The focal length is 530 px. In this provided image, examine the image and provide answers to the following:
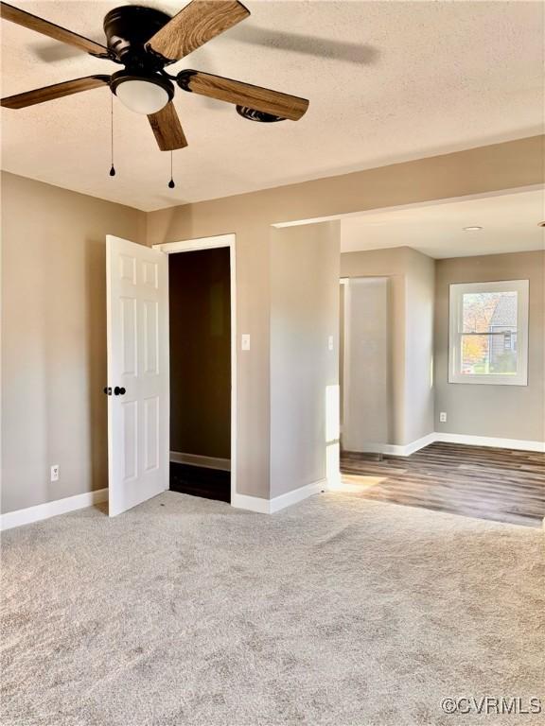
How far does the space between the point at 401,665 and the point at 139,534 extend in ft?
6.44

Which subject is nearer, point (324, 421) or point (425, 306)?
point (324, 421)

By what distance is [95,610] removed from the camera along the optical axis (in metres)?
2.51

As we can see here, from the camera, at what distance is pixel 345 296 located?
6.23 meters

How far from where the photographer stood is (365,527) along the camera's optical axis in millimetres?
3621

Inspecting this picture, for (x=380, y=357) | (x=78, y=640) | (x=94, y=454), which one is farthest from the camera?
(x=380, y=357)

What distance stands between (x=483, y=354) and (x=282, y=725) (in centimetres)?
575

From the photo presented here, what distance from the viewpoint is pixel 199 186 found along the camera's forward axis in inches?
152

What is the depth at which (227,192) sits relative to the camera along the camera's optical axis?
13.2ft

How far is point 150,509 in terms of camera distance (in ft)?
13.0

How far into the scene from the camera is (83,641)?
7.36ft

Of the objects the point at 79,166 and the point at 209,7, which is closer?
the point at 209,7

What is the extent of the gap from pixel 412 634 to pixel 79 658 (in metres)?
1.38

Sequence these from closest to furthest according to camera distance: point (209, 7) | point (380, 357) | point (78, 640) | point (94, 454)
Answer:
point (209, 7)
point (78, 640)
point (94, 454)
point (380, 357)

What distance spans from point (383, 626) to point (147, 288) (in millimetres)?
2988

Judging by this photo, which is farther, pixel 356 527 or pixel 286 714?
pixel 356 527

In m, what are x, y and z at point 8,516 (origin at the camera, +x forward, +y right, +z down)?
(3.59, -1.78, 1.04)

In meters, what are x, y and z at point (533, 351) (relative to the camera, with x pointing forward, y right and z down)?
(6.36, 3.12, -0.14)

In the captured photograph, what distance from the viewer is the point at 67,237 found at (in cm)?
398

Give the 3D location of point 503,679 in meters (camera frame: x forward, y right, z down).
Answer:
(2.00, 0.87, 1.19)

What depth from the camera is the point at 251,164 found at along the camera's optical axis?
3.38m

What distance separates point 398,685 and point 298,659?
0.40 metres

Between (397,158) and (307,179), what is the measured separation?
687mm
